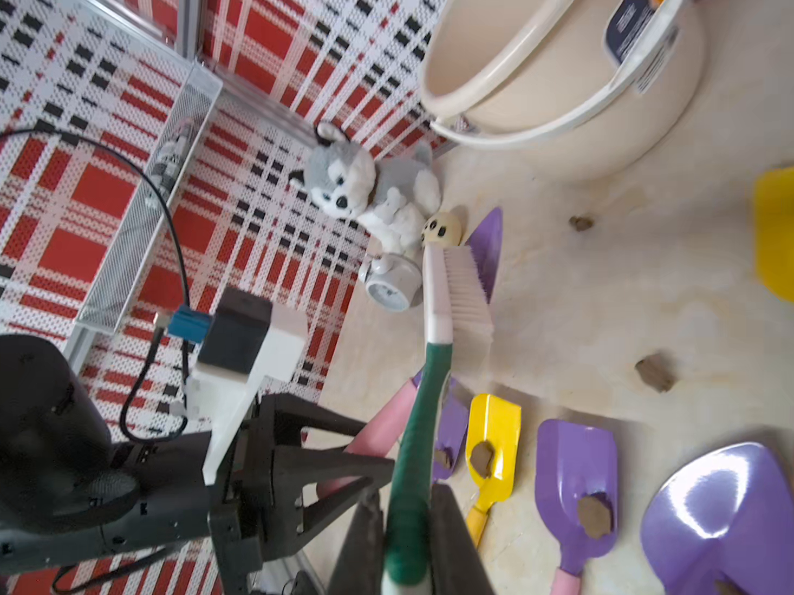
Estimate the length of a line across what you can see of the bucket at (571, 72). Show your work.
Actual size ≈ 23.8 cm
Edge pixels: (421, 85), (696, 85)
Apparent size = 696 − 421 = 275 px
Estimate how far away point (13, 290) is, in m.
0.565
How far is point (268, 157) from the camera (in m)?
0.785
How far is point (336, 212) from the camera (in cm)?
56.8
